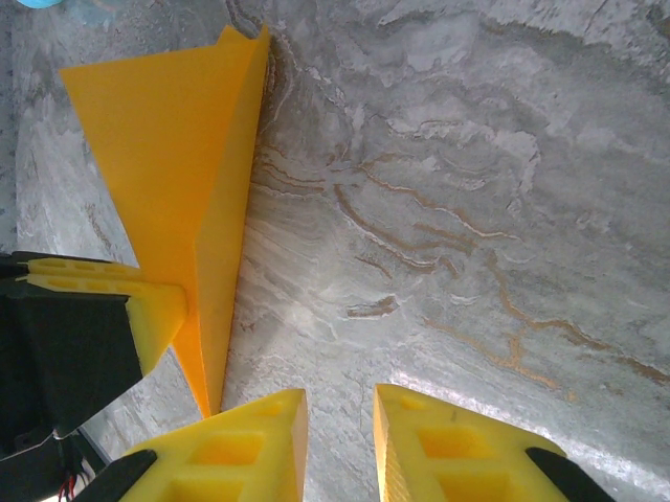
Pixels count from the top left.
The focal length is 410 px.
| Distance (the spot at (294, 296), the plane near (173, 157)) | 8.2 cm |
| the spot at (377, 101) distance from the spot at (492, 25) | 4.4 cm |
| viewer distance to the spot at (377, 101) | 14.7 cm |
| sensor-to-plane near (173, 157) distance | 18.1 cm |
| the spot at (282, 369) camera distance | 19.0 cm |
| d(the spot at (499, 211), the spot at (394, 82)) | 5.9 cm |
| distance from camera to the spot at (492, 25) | 11.8 cm |
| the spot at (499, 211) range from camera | 11.9 cm |
